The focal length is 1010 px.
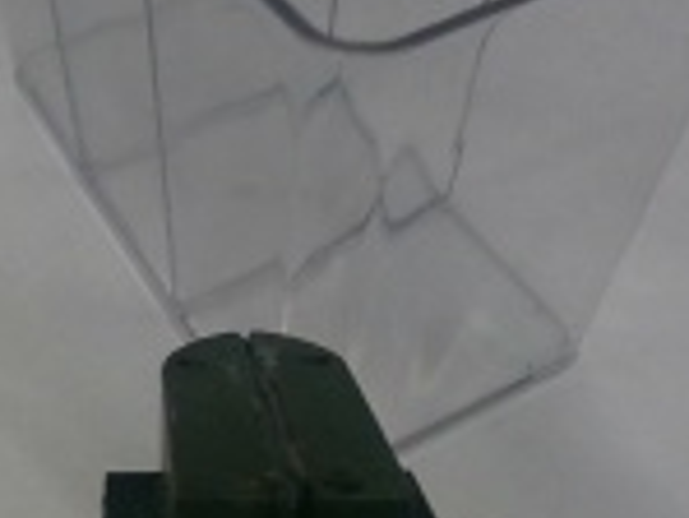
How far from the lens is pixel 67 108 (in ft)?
0.664

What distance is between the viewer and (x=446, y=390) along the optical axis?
0.566 feet

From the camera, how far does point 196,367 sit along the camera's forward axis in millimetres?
95

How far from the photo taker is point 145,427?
0.544 feet

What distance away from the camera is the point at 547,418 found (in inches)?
6.83

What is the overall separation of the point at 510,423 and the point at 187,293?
5.9 cm

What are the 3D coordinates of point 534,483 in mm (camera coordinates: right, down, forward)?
(29, 36, 166)

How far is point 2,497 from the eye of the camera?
155 millimetres

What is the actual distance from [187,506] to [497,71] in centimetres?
8.1

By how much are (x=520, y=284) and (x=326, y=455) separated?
9.3 centimetres

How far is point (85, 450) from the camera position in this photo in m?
0.162

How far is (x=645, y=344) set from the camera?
0.606 feet

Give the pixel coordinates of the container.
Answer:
(335, 104)

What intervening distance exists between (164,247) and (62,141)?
1.71 inches

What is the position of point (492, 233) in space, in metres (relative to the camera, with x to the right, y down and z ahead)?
(0.021, -0.003, 0.158)
